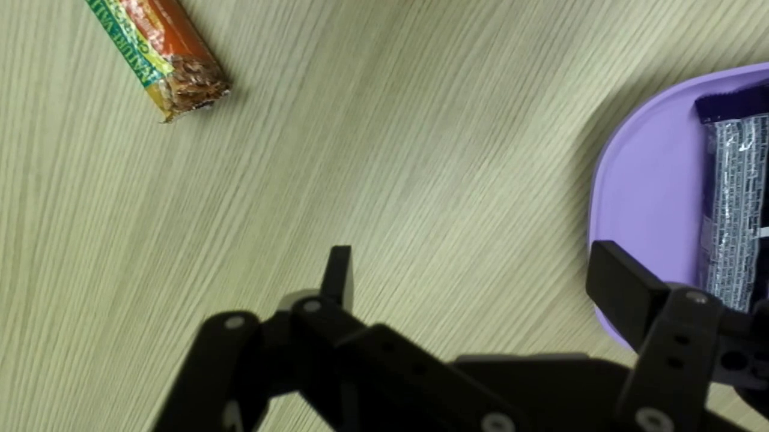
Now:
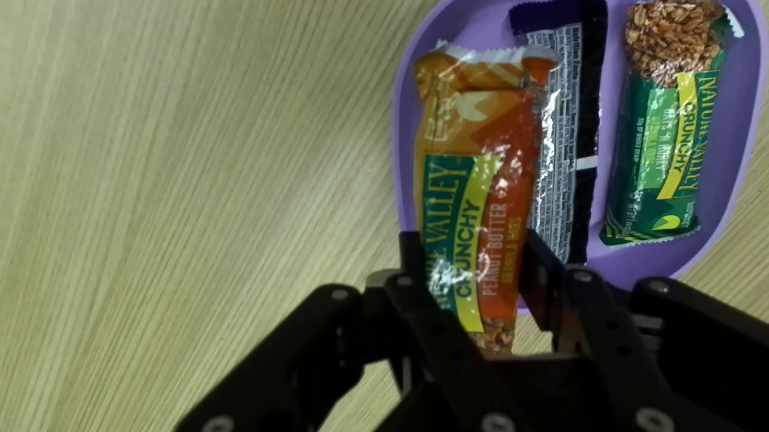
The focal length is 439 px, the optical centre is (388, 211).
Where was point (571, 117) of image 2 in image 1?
[757, 193]
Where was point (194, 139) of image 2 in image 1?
[415, 207]
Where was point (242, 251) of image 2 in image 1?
[440, 295]
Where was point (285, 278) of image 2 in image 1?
[473, 318]
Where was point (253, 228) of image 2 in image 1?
[452, 277]
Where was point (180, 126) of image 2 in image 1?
[405, 197]
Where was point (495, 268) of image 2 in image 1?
hidden
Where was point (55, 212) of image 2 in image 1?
[304, 260]
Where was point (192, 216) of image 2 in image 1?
[404, 266]
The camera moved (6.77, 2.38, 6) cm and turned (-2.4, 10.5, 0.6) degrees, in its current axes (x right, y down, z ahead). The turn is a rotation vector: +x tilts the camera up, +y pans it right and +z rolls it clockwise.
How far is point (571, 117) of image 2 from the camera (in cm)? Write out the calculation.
Same point in image 1: (757, 193)
Lens distortion: small
With the camera's turn undone = (757, 193) rotated by (2.4, -10.5, -0.6) degrees = (637, 175)
Parallax in x = 637 - 571 = 66 px
Pixels from centre = 637 - 388 = 249 px
Depth = (focal length · move right - pixels from centre · move ahead) / parallax = (439 · 6.77 - 249 · 6) / 66 = (2972.03 - 1494) / 66 = 1478.03 / 66 = 22.4 cm
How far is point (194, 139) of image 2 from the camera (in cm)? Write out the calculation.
Same point in image 1: (415, 207)
Lens distortion: small
With the camera's turn undone = (415, 207) rotated by (2.4, -10.5, -0.6) degrees = (334, 189)
Parallax in x = 334 - 194 = 140 px
Pixels from centre = 334 - 388 = -54 px
Depth = (focal length · move right - pixels from centre · move ahead) / parallax = (439 · 6.77 - (-54) · 6) / 140 = (2972.03 - (-324)) / 140 = 3296.03 / 140 = 23.5 cm
